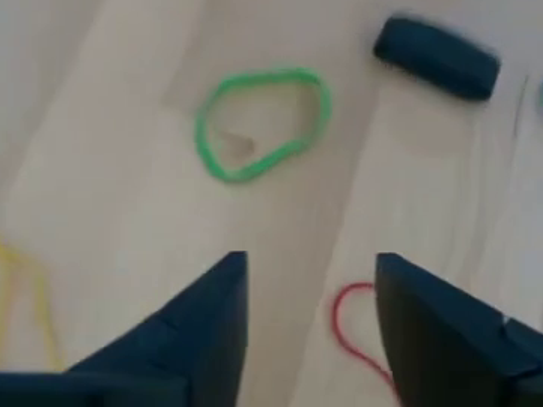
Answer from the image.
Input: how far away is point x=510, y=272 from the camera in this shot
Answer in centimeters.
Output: 21.8 centimeters.
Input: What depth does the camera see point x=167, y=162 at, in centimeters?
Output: 21.5 centimeters.
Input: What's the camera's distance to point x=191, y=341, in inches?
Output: 2.6 inches.
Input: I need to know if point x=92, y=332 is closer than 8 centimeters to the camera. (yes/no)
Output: No.
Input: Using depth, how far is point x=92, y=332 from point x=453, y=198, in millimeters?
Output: 166 millimeters.
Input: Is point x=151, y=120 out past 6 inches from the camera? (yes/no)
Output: Yes.
